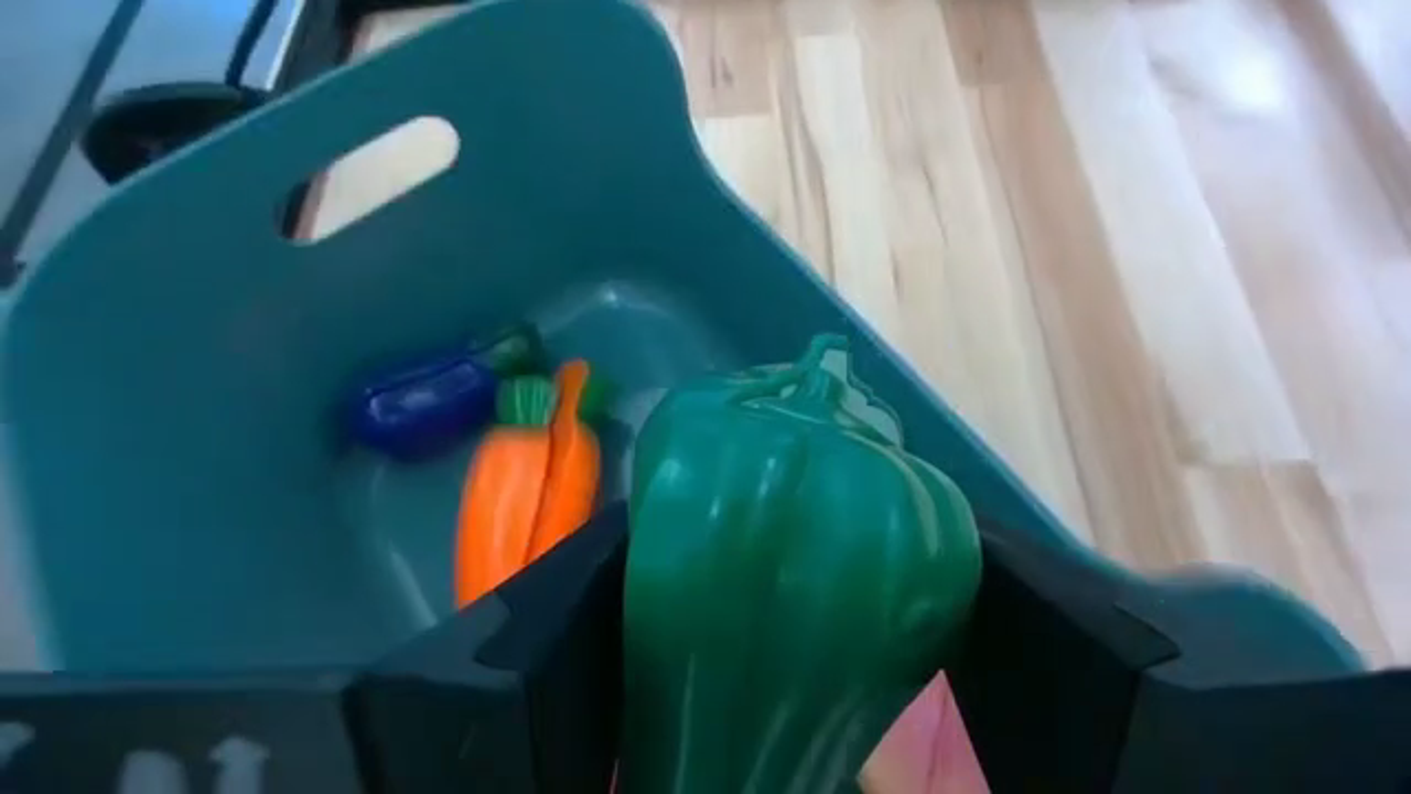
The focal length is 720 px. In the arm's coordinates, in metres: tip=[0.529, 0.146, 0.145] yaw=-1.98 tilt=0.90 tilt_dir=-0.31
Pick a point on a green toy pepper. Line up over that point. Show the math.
Green toy pepper: pixel (796, 576)
Where the gripper would land: (778, 529)
Error right in the picture ~ 0.003 m
Error up in the picture ~ -0.017 m
Picture right, in the arm's axes = (cos(yaw), sin(yaw)) = (cos(-1.98), sin(-1.98)) = (-0.398, -0.917)
Picture up, in the arm's axes = (-sin(yaw), cos(yaw)) = (0.917, -0.398)
Move = error right * picture right + error up * picture up = 0.003 * (-0.398, -0.917) + (-0.017) * (0.917, -0.398) = (-0.017, 0.004) m
Goal = tip + move = (0.529, 0.146) + (-0.017, 0.004) = (0.512, 0.150) m
Distance to move = sqrt((-0.017)**2 + 0.004**2) = 0.017 m
Lined up to begin with (within 0.02 m)? 0.017 < 0.02, so yes
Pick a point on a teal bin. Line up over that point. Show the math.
Teal bin: pixel (199, 442)
Where the gripper would land: (778, 529)
Error right in the picture ~ -0.166 m
Error up in the picture ~ 0.056 m
Picture right, in the arm's axes = (cos(yaw), sin(yaw)) = (cos(-1.98), sin(-1.98)) = (-0.398, -0.917)
Picture up, in the arm's axes = (-sin(yaw), cos(yaw)) = (0.917, -0.398)
Move = error right * picture right + error up * picture up = -0.166 * (-0.398, -0.917) + 0.056 * (0.917, -0.398) = (0.117, 0.130) m
Goal = tip + move = (0.529, 0.146) + (0.117, 0.130) = (0.646, 0.276) m
Distance to move = sqrt(0.117**2 + 0.130**2) = 0.175 m
Lined up to begin with (within 0.02 m)? 0.175 >= 0.02, so no
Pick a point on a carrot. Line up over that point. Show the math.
Carrot: pixel (525, 490)
Where the gripper would land: (778, 529)
Error right in the picture ~ -0.083 m
Error up in the picture ~ 0.056 m
Picture right, in the arm's axes = (cos(yaw), sin(yaw)) = (cos(-1.98), sin(-1.98)) = (-0.398, -0.917)
Picture up, in the arm's axes = (-sin(yaw), cos(yaw)) = (0.917, -0.398)
Move = error right * picture right + error up * picture up = -0.083 * (-0.398, -0.917) + 0.056 * (0.917, -0.398) = (0.084, 0.054) m
Goal = tip + move = (0.529, 0.146) + (0.084, 0.054) = (0.613, 0.200) m
Distance to move = sqrt(0.084**2 + 0.054**2) = 0.100 m
Lined up to begin with (within 0.02 m)? 0.100 >= 0.02, so no
